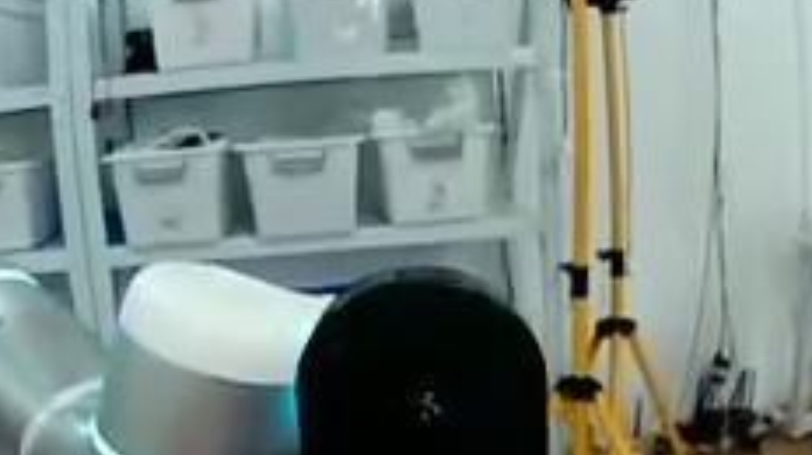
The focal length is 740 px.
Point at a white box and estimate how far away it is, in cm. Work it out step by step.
Position in the image: (302, 180)
Edges: (250, 187), (355, 187)
Apparent size = 355 − 250 = 105 px
Physical size ≈ 24.4 cm
Distance from the camera = focal length × physical size / apparent size = 740 × 24.4 / 105 = 172.0 cm
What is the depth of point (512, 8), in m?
1.77
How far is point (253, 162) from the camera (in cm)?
166.1
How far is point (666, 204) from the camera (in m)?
2.47
